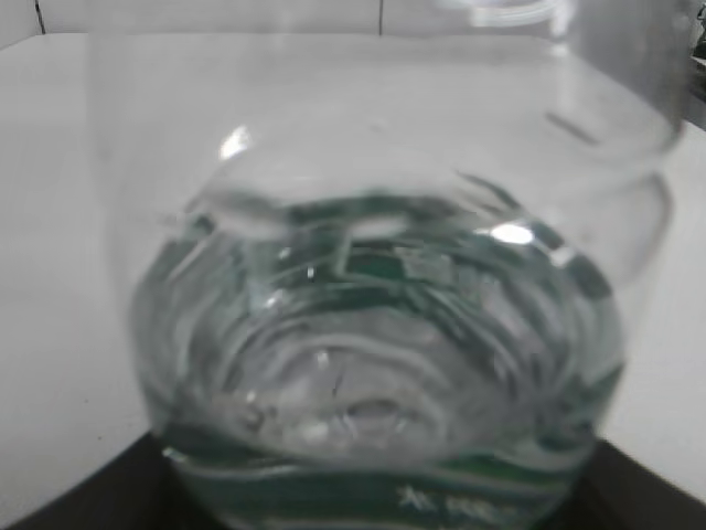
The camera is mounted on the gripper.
Q1. The spot at pixel (163, 275) or the spot at pixel (624, 396), which one's closer?
A1. spot at pixel (624, 396)

Q2. Of the spot at pixel (648, 264) and the spot at pixel (166, 44), which lies nearer to the camera?
A2. spot at pixel (648, 264)

Q3. From the camera's point of view, which is nearer: the spot at pixel (28, 485) or the spot at pixel (115, 103)?
A3. spot at pixel (28, 485)

Q4. What's the distance from my viewpoint to the spot at pixel (97, 241) in inches? Number only.
A4. 10.0

